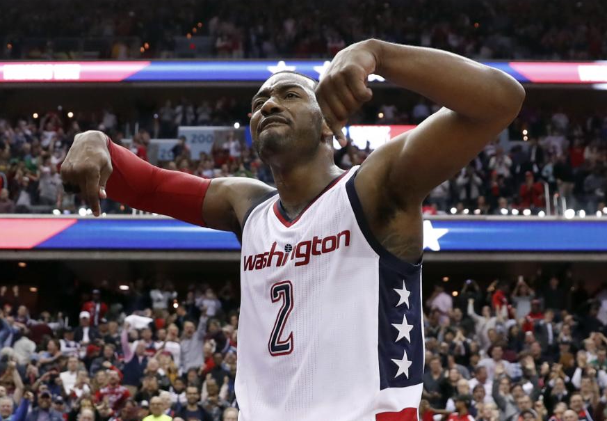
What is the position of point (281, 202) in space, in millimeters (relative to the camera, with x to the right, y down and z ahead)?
(-78, -27, 3199)

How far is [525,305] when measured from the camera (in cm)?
1483

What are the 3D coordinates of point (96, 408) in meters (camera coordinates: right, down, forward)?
(-2.35, 2.24, 10.28)

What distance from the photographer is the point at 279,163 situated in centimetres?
308

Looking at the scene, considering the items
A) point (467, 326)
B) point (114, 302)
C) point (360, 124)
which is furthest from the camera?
point (360, 124)

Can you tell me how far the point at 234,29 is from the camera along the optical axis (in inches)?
926

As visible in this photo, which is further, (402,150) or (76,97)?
(76,97)

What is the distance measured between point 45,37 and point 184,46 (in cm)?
347

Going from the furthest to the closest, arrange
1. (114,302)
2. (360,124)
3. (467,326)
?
1. (360,124)
2. (114,302)
3. (467,326)

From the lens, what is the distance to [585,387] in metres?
11.1

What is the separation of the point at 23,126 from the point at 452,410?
549 inches

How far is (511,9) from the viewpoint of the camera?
79.3 ft

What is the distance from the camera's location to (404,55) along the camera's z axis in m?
2.42

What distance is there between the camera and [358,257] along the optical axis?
109 inches

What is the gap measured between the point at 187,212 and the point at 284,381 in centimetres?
102

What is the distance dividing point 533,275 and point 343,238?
54.8 ft

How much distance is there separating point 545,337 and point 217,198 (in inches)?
418

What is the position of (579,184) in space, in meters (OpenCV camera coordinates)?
(5.39, -0.52, 17.76)

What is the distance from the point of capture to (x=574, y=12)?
79.6 ft

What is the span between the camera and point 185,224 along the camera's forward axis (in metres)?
17.6

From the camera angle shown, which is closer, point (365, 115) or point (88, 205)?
point (88, 205)

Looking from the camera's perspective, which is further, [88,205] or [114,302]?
[114,302]

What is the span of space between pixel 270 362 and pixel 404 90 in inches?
753
